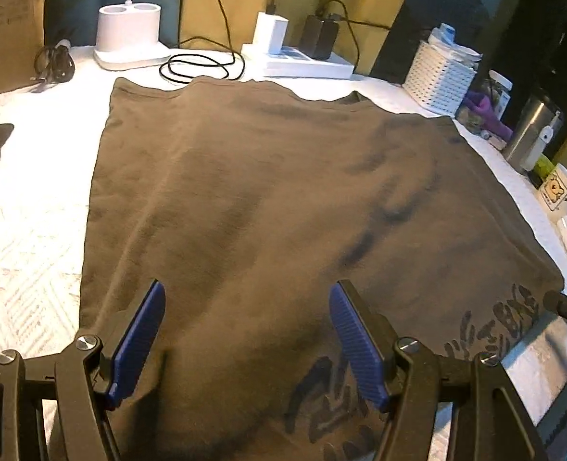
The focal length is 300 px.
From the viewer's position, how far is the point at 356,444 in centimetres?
11.5

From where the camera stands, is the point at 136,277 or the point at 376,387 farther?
the point at 136,277

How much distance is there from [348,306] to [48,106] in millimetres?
309

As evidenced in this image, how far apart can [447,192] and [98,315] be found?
322mm

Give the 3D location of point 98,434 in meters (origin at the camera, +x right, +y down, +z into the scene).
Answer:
(-0.036, 0.044, 0.042)

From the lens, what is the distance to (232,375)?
0.12m

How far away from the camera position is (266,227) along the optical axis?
18.4 cm

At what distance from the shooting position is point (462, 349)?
17.0 cm

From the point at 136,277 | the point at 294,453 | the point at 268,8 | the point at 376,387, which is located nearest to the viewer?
the point at 376,387

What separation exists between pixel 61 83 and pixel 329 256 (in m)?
0.33

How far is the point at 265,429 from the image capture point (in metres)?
0.11

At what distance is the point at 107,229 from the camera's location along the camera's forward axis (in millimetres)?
156

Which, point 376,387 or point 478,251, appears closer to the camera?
point 376,387

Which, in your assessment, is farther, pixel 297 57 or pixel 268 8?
pixel 297 57

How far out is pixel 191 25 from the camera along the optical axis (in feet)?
1.16

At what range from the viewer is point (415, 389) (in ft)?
0.20

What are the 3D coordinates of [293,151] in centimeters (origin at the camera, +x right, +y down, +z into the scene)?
(0.9, -6.7, 24.7)

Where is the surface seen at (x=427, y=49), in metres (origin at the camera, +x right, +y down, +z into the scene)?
(0.279, -0.322, 0.426)

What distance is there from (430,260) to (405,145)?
0.494 ft

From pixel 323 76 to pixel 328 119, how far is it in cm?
17.5

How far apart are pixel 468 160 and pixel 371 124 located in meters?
0.17

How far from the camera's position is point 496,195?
0.32m

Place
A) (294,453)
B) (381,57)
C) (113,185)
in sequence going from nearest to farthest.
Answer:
(294,453) → (113,185) → (381,57)
